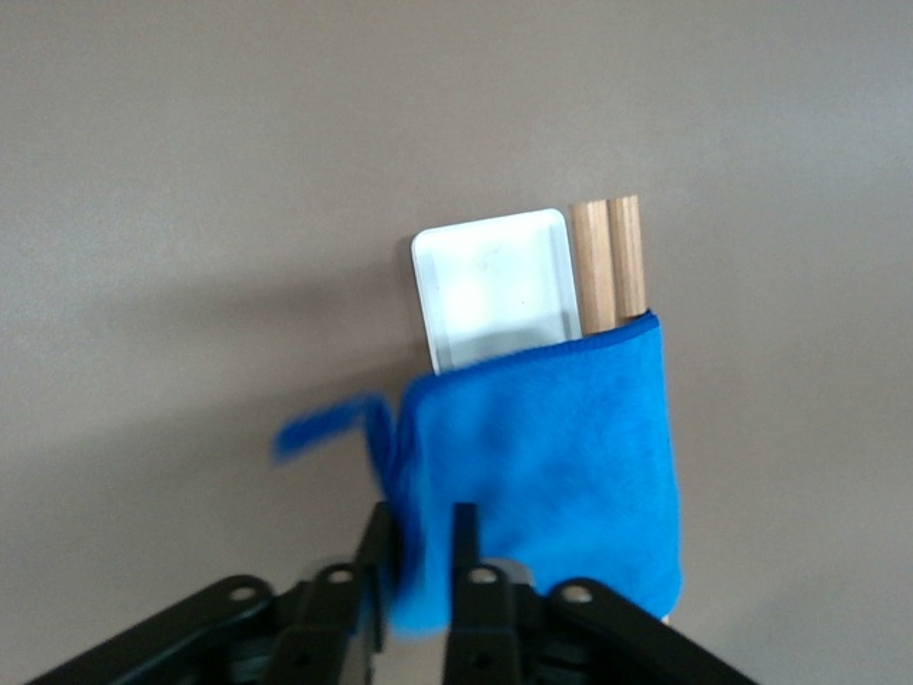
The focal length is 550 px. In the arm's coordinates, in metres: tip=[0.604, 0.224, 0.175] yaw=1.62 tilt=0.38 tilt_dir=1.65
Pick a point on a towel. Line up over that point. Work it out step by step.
Towel: at (549, 435)
Going straight down, the gripper lands at: (426, 557)
Offset right in the image ≈ 0.044 m
Offset up in the image ≈ 0.032 m
Image right, in the arm's axes = (cos(yaw), sin(yaw)) = (cos(1.62), sin(1.62)) = (-0.049, 0.999)
Image up, in the arm's axes = (-sin(yaw), cos(yaw)) = (-0.999, -0.049)
Move = offset right × image right + offset up × image up = 0.044 × (-0.049, 0.999) + 0.032 × (-0.999, -0.049) = (-0.034, 0.042) m
New position = tip + move = (0.604, 0.224) + (-0.034, 0.042) = (0.570, 0.266) m
Length of the move = √((-0.034)² + 0.042²) = 0.054 m
Lined up before moving (within 0.02 m)? 0.054 ≥ 0.02, so no
